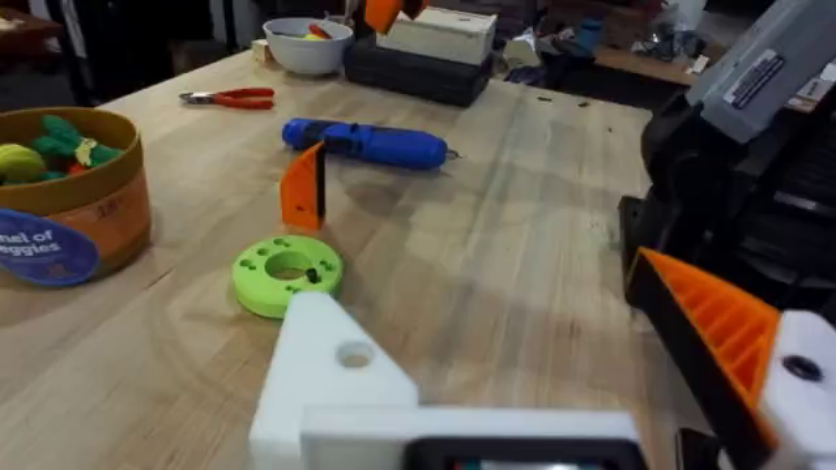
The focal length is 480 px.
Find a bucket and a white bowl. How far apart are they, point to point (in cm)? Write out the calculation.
Bucket: at (76, 221), depth ≈ 34.3 cm
White bowl: at (311, 58), depth ≈ 79.9 cm
Difference across the image ≈ 30.0 cm
Depth difference = 79.9 - 34.3 = 45.6 cm
Total distance = √(difference across the image² + depth difference²) = √(30.0² + 45.6²) = 54.6 cm
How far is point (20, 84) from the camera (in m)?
2.902
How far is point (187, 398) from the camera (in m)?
0.308
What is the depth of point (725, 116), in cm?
37.6
